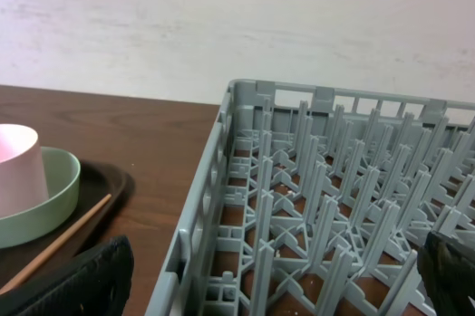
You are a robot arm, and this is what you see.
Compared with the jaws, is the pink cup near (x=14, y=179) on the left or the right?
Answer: left
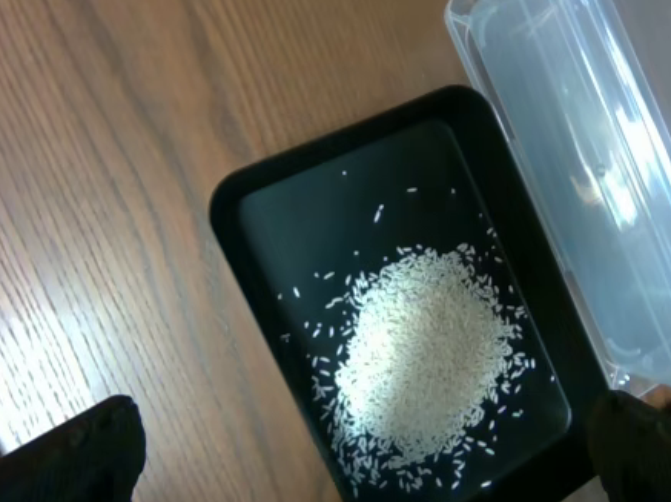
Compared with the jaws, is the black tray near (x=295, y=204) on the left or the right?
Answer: left
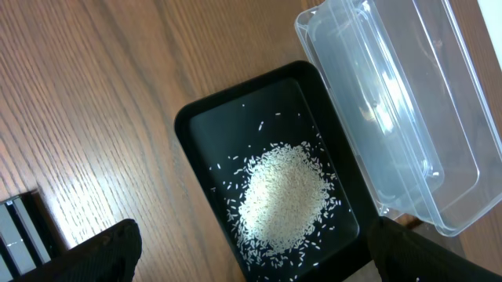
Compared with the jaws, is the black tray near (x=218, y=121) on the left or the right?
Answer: left
